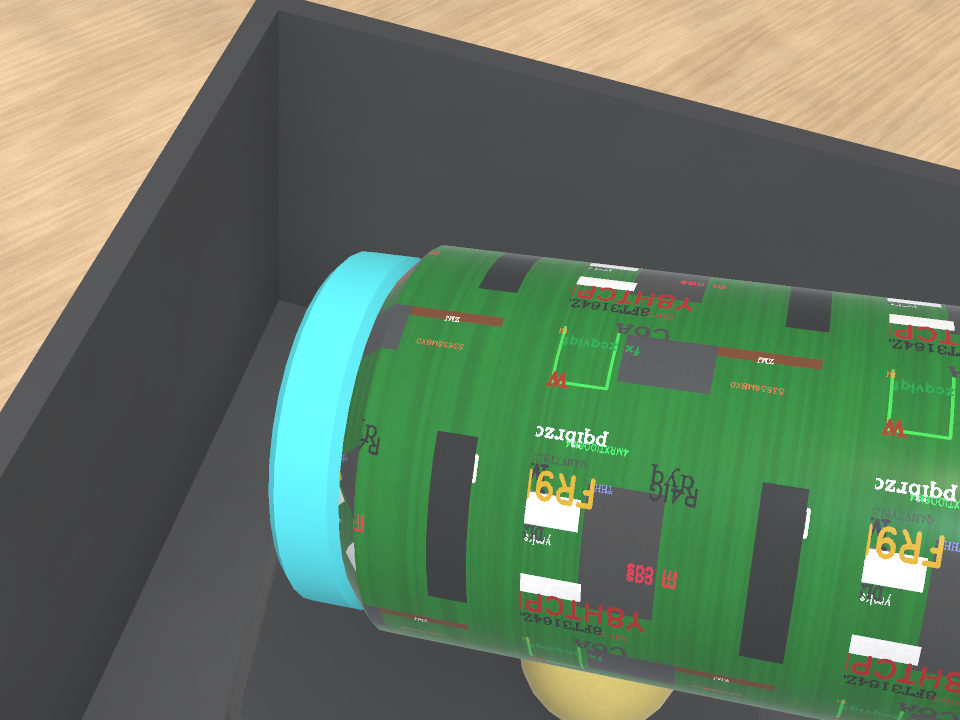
Between the spot at <439, 195> and the jar seen at <633, 475>, the one that lies farther from the camera is the spot at <439, 195>.
Between the spot at <546, 686> and the spot at <295, 242>, the one that lies farther from the camera is the spot at <295, 242>.
Between the spot at <302, 283> and the spot at <149, 513>, the one that lies farther from the camera is the spot at <302, 283>.
Between the spot at <435, 494> and the spot at <444, 134>, the one that lies farther from the camera is the spot at <444, 134>.
